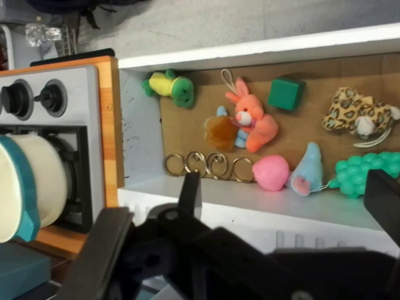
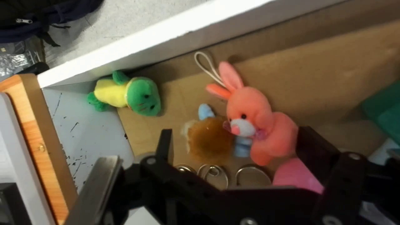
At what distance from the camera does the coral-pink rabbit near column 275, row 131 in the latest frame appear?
0.175 m
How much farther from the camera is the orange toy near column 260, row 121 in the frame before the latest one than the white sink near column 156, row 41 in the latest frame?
0.216 m
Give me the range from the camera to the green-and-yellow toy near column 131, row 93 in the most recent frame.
0.210 m
